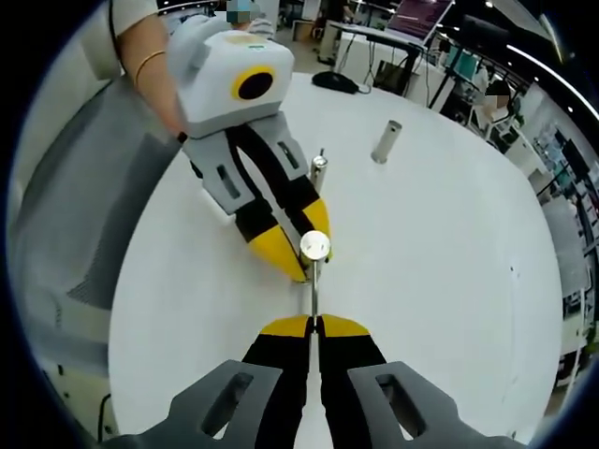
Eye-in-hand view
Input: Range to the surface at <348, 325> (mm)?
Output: Approx. 92 mm
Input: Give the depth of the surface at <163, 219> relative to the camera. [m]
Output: Approx. 0.182 m
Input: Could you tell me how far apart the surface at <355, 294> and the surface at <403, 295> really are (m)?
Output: Approx. 0.054 m
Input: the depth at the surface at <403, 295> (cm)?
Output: Approx. 17.9 cm
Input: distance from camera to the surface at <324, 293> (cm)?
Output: Approx. 17.2 cm
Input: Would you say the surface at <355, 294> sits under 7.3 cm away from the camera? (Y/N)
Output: N
